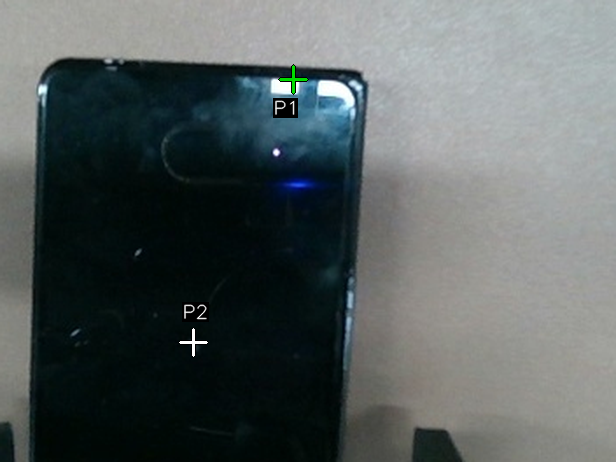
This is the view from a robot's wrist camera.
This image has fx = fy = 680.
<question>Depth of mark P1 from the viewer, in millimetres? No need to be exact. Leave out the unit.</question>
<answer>126</answer>
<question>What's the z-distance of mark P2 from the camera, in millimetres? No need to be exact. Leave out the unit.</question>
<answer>134</answer>
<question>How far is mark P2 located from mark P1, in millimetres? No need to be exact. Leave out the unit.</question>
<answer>55</answer>
